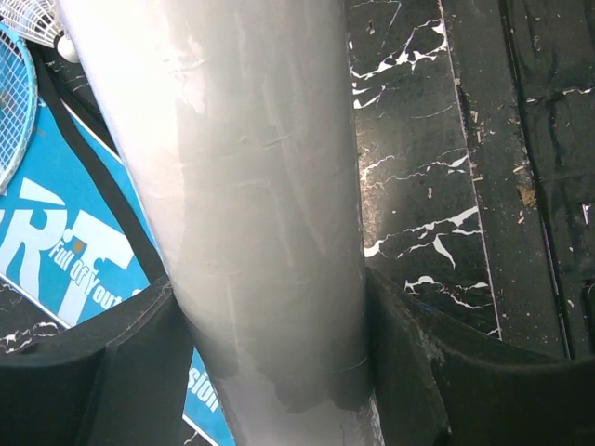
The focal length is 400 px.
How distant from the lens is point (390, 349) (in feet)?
0.356

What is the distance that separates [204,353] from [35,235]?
0.368m

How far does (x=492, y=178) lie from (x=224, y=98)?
234 millimetres

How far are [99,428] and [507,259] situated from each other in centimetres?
25.1

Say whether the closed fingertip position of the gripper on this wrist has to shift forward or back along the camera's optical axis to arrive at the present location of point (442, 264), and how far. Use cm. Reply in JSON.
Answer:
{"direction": "forward", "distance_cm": 11.5}

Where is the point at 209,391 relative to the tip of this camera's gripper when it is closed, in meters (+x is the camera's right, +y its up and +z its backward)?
(-0.060, -0.108, -0.151)

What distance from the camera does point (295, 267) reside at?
92 mm

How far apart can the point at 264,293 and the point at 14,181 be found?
1.420 feet

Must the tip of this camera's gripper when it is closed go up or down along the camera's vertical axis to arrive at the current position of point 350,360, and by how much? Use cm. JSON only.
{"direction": "down", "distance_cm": 1.9}

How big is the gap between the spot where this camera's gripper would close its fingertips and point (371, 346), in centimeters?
4.1

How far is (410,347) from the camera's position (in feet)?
0.299

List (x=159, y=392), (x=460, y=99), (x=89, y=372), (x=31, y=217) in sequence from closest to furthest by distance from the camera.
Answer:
(x=89, y=372)
(x=159, y=392)
(x=460, y=99)
(x=31, y=217)

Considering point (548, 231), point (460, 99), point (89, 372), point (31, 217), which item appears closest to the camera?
point (89, 372)

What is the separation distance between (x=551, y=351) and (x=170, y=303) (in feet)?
0.787

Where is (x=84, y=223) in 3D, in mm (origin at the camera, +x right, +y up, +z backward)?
(-199, -1, -369)

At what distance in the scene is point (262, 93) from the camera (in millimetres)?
75

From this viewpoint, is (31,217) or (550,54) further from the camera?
(31,217)

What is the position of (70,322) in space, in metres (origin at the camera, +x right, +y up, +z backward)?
(-0.207, -0.091, -0.358)

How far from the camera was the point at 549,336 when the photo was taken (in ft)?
0.807

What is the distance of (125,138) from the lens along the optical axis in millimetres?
84

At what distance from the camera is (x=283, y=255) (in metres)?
0.090

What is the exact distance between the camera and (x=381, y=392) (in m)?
0.119

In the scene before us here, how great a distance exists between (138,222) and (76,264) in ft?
0.259

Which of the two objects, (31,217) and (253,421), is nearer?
(253,421)

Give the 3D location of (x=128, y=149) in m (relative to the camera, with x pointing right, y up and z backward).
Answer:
(-0.036, 0.016, -0.085)

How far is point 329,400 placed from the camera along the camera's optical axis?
0.371 ft

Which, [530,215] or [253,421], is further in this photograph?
[530,215]
